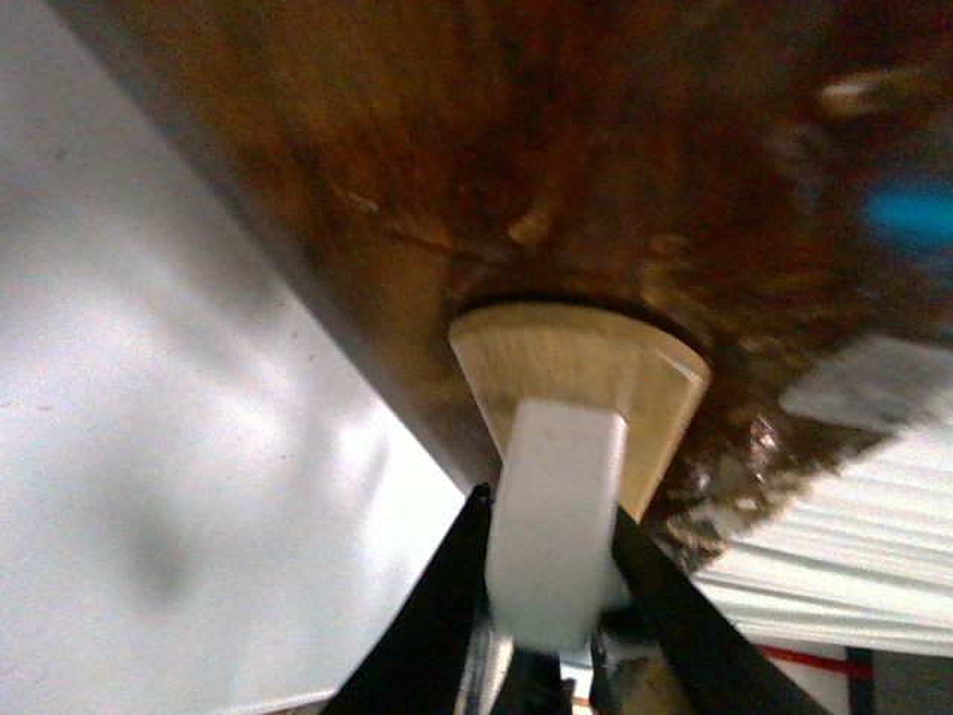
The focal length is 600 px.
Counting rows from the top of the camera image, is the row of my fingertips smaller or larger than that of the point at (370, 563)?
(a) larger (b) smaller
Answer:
b
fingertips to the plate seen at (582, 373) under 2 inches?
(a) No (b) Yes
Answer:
b
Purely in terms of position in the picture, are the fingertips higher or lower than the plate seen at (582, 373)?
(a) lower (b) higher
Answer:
a
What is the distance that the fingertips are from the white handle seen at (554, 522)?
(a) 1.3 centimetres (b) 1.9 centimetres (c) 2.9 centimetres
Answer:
c
